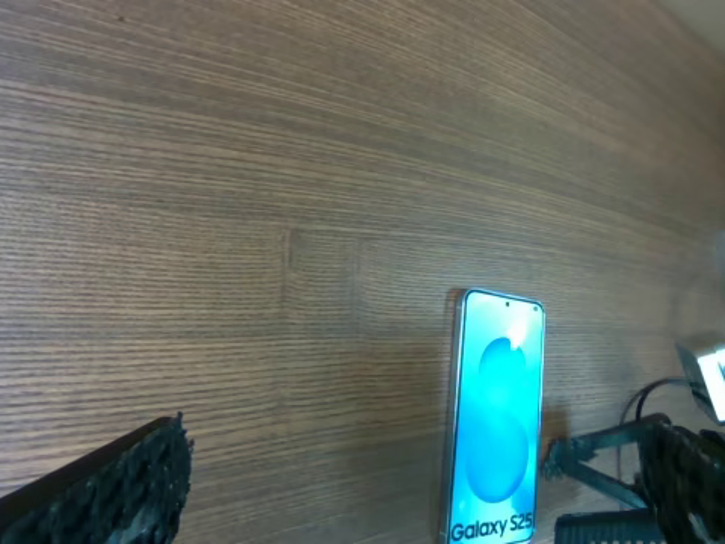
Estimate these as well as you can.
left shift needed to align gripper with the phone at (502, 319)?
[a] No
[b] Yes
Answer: [a] No
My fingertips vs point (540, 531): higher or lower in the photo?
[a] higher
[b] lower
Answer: [a] higher
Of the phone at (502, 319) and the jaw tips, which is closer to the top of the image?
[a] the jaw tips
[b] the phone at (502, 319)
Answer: [b] the phone at (502, 319)
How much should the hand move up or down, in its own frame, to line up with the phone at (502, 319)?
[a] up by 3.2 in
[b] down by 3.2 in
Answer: [b] down by 3.2 in
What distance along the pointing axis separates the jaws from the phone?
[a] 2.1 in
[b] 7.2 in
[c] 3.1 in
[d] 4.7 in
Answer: [b] 7.2 in
